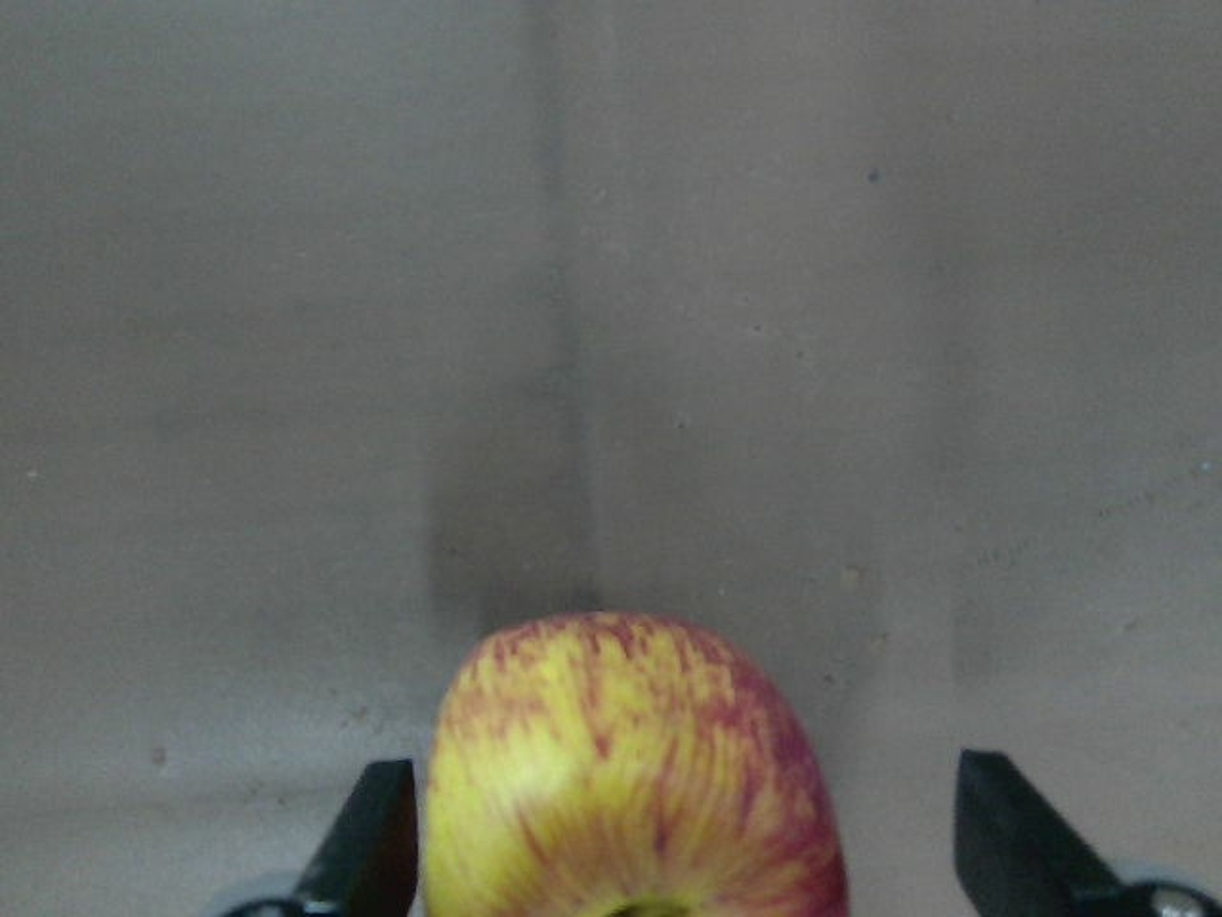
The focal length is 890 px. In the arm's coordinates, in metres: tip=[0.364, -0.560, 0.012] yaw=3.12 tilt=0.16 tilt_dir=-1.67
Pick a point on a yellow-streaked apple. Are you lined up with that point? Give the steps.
Yellow-streaked apple: at (621, 768)
Going straight down, the gripper lands at: (680, 780)
Error right in the picture ≈ -0.010 m
Error up in the picture ≈ 0.019 m
Picture right, in the arm's axes = (cos(yaw), sin(yaw)) = (cos(3.12), sin(3.12)) = (-1.000, 0.022)
Picture up, in the arm's axes = (-sin(yaw), cos(yaw)) = (-0.022, -1.000)
Move = error right × picture right + error up × picture up = -0.010 × (-1.000, 0.022) + 0.019 × (-0.022, -1.000) = (0.010, -0.019) m
New position = tip + move = (0.364, -0.560) + (0.010, -0.019) = (0.374, -0.579) m
Distance to move = √(0.010² + (-0.019)²) = 0.021 m
Lined up (within 0.02 m)? 0.021 ≥ 0.02, so no
